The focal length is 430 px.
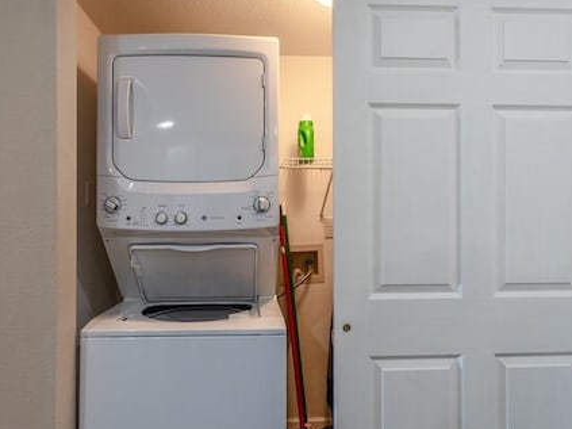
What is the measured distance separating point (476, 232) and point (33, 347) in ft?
4.86

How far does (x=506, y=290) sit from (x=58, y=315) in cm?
147

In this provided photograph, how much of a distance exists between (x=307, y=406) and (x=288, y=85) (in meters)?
1.86

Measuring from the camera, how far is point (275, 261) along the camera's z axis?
185cm

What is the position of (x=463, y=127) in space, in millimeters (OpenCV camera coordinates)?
(593, -291, 1473)

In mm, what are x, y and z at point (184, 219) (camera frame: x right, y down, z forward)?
(-381, 20, 1598)

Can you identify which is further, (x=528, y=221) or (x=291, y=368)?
(x=291, y=368)

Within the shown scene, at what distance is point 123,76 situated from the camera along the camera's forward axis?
5.23 ft

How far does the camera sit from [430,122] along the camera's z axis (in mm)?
1473

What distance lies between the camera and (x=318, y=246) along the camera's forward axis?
250cm

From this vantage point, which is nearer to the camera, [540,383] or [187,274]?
[540,383]

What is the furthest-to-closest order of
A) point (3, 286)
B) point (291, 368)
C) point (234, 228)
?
point (291, 368) → point (234, 228) → point (3, 286)

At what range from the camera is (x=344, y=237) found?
1445 mm

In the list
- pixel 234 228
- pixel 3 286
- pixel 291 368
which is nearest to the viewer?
pixel 3 286

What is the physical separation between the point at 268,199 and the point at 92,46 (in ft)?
3.58

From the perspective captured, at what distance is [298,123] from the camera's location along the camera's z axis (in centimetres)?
247

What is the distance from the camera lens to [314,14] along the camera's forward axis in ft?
6.52

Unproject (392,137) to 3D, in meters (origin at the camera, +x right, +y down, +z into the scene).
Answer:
(0.36, -0.26, 1.46)

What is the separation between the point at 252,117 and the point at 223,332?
2.64 ft

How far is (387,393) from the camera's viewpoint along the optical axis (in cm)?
146

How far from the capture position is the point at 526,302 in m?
1.50

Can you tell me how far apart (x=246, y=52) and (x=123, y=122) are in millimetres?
536

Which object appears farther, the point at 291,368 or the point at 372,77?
the point at 291,368
